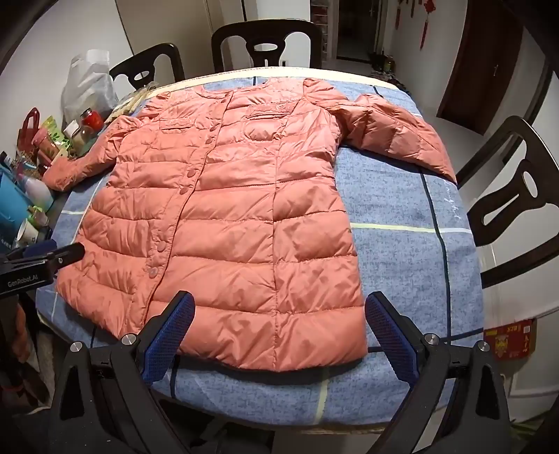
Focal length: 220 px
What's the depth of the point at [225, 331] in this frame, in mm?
189 mm, roughly.
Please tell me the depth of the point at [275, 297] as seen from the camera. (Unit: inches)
Depth: 8.2 in.
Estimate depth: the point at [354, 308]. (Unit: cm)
Close to 19.1 cm.
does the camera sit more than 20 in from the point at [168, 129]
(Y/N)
N
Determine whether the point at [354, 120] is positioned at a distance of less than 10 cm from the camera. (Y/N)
N
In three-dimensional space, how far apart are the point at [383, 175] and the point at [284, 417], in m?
~0.354 m
